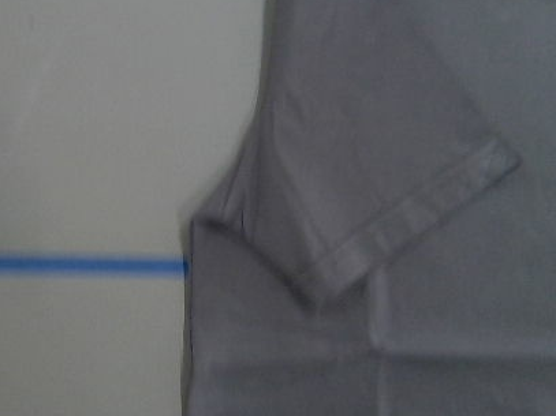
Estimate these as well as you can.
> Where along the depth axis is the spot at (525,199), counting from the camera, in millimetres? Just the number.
411
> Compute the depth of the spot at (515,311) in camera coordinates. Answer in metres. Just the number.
0.39
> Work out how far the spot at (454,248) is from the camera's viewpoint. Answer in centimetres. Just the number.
39
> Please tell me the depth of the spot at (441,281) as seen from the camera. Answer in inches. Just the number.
15
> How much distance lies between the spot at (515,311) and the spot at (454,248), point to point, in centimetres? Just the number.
5
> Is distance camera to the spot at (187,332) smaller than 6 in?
no
